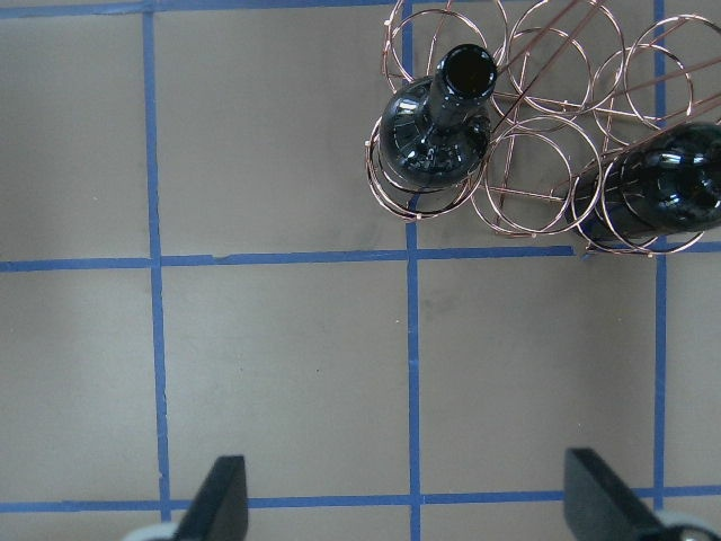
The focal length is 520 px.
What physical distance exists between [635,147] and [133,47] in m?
0.440

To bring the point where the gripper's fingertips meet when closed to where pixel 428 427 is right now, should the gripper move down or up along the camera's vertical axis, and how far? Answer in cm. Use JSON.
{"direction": "down", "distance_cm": 9.5}

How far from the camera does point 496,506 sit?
506mm

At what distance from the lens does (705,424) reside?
500 millimetres

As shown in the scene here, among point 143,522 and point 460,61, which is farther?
point 143,522

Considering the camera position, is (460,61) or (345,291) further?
(345,291)

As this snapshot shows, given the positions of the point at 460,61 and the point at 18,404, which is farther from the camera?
the point at 18,404

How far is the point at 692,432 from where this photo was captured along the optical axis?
1.643 ft

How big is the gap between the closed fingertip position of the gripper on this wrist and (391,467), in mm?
371

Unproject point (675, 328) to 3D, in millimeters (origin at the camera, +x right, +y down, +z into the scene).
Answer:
(294, 59, 496)

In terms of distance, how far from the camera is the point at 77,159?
0.490 meters

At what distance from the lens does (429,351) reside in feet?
1.636

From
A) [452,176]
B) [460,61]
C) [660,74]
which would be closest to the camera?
[460,61]

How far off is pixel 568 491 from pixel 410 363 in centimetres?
35.7

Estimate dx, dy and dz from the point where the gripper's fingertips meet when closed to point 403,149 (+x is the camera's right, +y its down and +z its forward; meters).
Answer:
(0.012, -0.132, 0.161)

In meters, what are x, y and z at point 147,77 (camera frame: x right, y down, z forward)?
(-0.206, -0.177, 0.486)

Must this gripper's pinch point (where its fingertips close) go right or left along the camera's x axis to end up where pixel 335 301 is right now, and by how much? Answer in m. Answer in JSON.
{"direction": "left", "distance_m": 0.041}

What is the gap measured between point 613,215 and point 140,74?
1.410 ft

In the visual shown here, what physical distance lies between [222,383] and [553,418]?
32.1 centimetres

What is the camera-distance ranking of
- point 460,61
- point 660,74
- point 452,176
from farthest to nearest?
1. point 660,74
2. point 452,176
3. point 460,61

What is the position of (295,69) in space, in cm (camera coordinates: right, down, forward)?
(-6.7, -18.4, 48.5)

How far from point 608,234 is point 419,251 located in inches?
6.44

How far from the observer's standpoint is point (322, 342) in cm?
49.9

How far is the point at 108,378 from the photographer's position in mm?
502

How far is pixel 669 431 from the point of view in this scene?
501mm

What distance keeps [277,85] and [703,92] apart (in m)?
0.399

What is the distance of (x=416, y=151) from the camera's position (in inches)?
12.48
